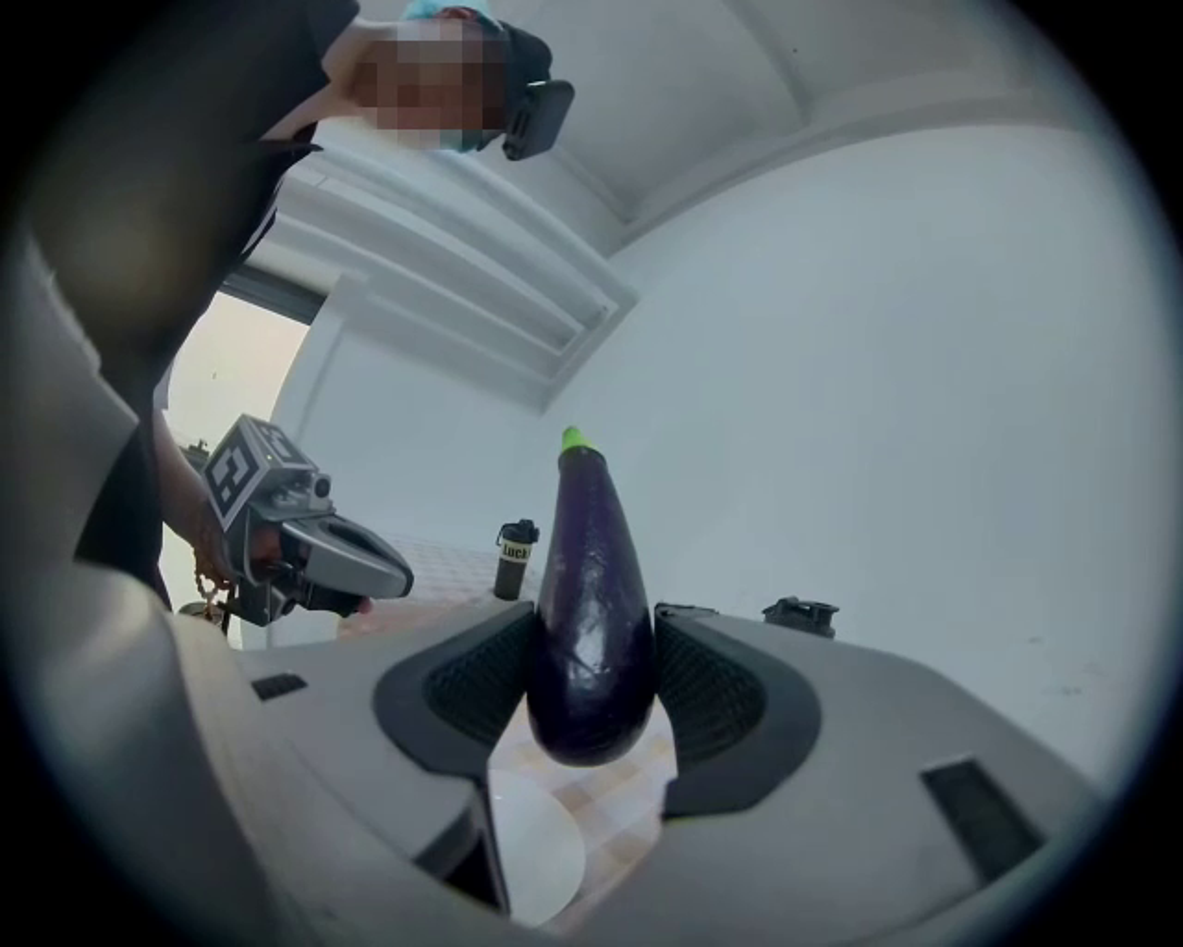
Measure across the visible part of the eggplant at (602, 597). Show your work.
Actual size ≈ 4.2 cm
Opposite edges: (540, 597), (646, 597)
Size in the image = 646 - 540 = 106 px
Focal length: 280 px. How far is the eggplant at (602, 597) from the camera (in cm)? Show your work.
Depth = focal length · actual size / size in the image = 280 · 4.2 / 106 = 11.1 cm
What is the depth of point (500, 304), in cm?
118.6
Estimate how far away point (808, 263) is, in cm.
52.6
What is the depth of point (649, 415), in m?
0.819
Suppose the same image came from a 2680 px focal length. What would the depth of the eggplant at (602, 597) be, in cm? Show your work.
Depth = focal length · actual size / size in the image = 2680 · 4.2 / 106 = 106.2 cm
